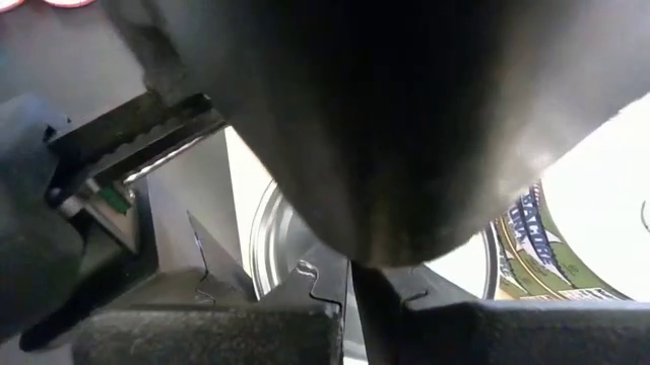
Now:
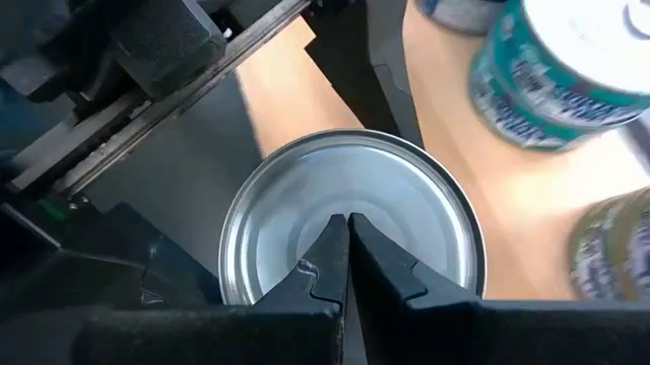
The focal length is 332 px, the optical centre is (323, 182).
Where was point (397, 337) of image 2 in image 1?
on the gripper
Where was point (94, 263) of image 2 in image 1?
moved
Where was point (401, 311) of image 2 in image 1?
on the gripper
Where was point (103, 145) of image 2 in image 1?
moved
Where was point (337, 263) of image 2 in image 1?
on the gripper
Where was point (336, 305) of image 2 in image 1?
on the gripper
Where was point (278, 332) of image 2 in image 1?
on the gripper
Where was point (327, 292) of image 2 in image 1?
on the gripper
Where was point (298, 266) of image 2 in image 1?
on the gripper
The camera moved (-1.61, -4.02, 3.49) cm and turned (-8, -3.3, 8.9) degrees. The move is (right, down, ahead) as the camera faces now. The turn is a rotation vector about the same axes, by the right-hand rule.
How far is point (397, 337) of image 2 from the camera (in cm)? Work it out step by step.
Match in image 1: it moves with the camera, so can't triangulate
Estimated depth ≈ 6.2 cm
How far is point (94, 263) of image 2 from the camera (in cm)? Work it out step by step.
Match in image 1: it moved, so can't triangulate
Estimated depth ≈ 8.3 cm
